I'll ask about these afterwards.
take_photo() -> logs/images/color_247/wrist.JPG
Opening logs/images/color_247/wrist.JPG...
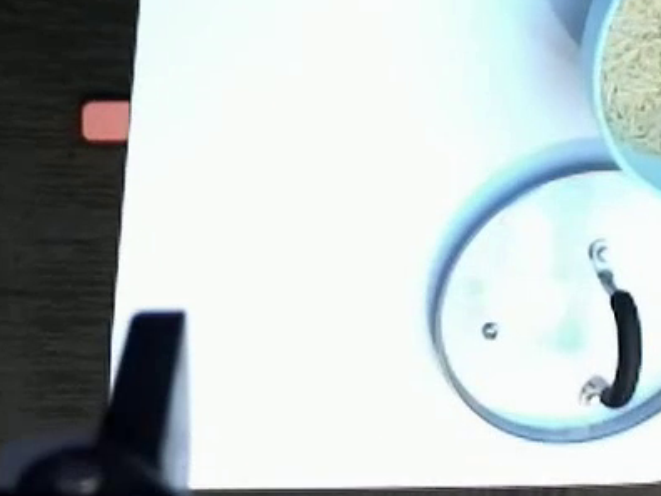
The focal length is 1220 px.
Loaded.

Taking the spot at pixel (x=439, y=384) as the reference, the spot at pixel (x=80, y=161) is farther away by 596mm.
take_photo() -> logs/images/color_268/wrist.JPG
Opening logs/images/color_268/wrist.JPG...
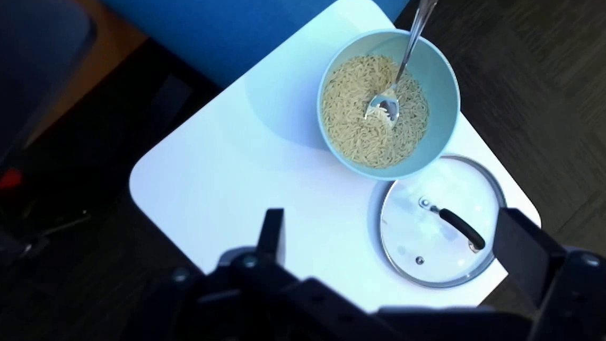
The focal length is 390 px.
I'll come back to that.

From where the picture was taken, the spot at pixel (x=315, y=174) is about 457mm away.
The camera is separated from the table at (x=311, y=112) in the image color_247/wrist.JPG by 600mm.
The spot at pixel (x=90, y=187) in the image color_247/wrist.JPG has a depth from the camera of 1286mm.
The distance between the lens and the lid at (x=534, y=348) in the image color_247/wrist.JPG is 669mm.
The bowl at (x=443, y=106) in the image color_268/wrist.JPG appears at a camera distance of 414mm.
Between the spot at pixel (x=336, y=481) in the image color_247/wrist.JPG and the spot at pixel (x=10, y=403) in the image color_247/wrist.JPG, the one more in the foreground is the spot at pixel (x=336, y=481) in the image color_247/wrist.JPG.
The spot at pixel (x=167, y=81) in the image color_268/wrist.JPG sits 1081mm from the camera.
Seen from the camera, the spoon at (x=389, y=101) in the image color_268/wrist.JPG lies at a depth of 430mm.
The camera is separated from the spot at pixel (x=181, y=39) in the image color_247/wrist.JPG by 571mm.
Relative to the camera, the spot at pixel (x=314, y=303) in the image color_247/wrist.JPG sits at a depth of 641mm.
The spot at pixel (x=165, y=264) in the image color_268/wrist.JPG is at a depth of 1074mm.
